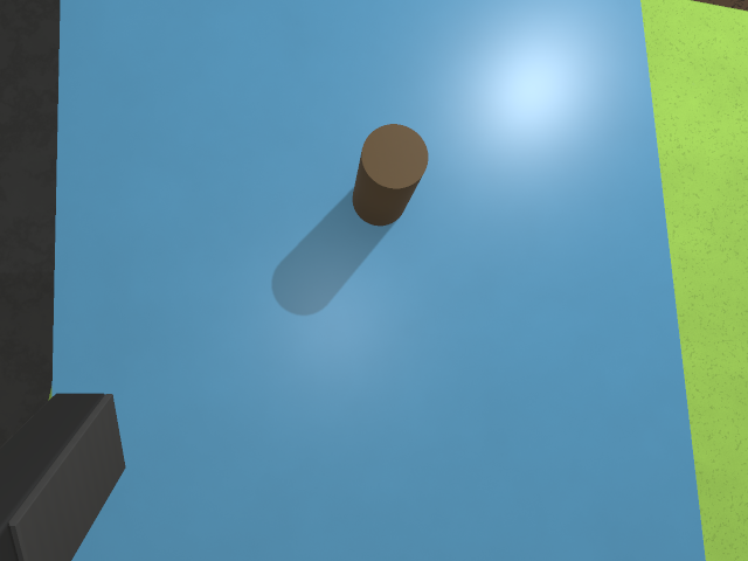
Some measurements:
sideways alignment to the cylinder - left: 0.6cm
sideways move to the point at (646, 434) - right: 14.8cm
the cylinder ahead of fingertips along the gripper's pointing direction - 23.5cm
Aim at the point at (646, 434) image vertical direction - down
